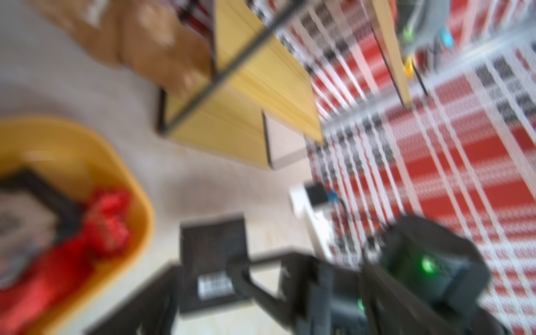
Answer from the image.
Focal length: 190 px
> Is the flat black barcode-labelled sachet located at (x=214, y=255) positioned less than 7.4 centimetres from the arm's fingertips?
No.
